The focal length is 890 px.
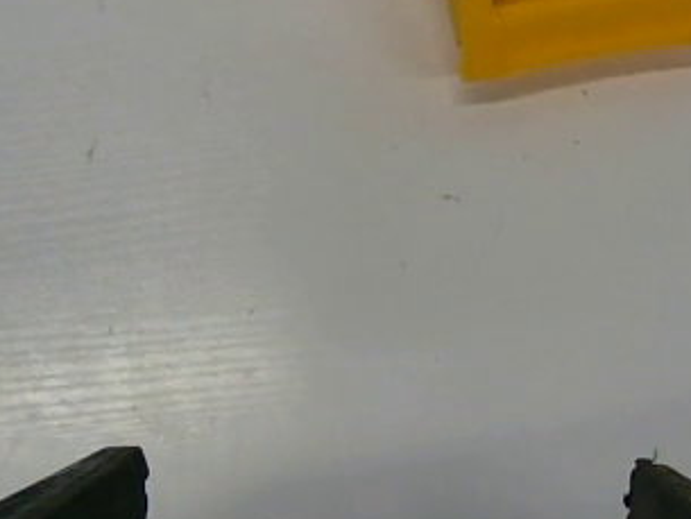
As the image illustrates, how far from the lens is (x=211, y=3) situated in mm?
377

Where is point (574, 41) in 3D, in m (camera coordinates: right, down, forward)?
(0.091, -0.086, 0.360)

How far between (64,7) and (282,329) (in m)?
0.151

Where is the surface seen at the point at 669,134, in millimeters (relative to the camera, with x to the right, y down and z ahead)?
(141, -54, 387)

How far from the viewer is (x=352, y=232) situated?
1.195 ft

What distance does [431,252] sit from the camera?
14.40 inches

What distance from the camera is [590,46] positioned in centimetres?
36.3

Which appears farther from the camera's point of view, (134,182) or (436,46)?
(436,46)

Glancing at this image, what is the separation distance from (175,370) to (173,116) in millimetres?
100

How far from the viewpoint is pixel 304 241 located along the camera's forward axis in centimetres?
36.2

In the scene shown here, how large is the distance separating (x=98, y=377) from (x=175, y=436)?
3.7 centimetres

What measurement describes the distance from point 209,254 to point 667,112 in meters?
0.206

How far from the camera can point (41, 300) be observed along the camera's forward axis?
34.7 cm

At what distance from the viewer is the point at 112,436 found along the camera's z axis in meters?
0.340

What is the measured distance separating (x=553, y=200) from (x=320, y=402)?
0.129 m

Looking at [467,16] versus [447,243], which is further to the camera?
[447,243]

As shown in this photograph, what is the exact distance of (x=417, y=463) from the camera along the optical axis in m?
0.349

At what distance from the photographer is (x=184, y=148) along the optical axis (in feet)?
1.194

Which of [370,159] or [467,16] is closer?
[467,16]

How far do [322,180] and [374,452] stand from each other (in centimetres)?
11.1

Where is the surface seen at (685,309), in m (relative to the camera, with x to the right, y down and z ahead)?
(0.146, 0.021, 0.372)
